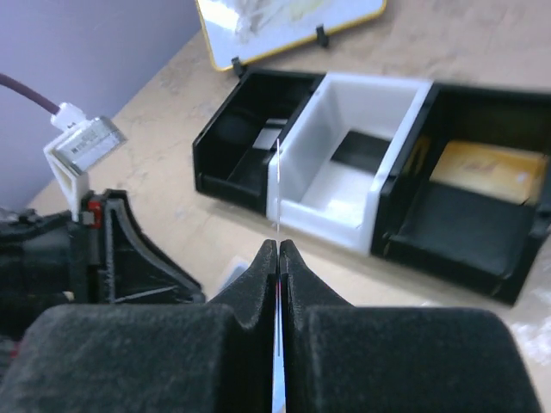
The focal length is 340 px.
[request] From the tips of the fingers, how far is it to the tan credit card? Reply in plain English.
[reply] Something like 29.9 cm.
